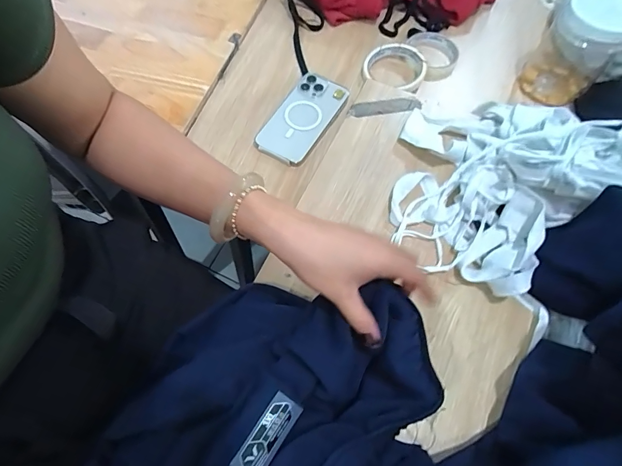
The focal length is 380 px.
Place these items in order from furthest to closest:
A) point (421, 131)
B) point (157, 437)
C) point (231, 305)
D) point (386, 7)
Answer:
point (386, 7)
point (421, 131)
point (231, 305)
point (157, 437)

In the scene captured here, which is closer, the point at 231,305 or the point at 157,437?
the point at 157,437

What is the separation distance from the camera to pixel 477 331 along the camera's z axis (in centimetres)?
41.6

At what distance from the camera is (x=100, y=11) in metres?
0.65

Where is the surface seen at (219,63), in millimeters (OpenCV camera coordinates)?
(-149, -268, 613)

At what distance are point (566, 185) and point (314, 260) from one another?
0.29 meters

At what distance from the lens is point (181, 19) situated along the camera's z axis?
0.66m

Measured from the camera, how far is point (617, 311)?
0.32 m

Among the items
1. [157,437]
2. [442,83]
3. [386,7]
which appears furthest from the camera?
[386,7]

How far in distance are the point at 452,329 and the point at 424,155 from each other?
22.3cm

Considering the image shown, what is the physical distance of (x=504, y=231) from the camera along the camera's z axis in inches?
17.29

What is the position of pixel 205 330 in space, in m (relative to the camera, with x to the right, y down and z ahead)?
(-0.106, 0.098, 0.365)

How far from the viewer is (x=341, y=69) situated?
688 mm

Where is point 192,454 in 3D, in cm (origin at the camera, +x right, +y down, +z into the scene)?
(-9.5, 17.8, 28.8)

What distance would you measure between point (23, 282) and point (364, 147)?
0.41m

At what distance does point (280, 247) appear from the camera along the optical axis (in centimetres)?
30.5

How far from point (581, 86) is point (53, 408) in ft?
2.66

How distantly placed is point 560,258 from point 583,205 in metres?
0.07

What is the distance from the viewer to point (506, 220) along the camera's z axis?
17.35 inches

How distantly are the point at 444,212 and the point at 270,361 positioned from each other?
0.893 feet

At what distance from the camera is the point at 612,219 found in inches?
15.33

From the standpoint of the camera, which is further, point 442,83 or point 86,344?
point 442,83

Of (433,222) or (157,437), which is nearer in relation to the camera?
(157,437)
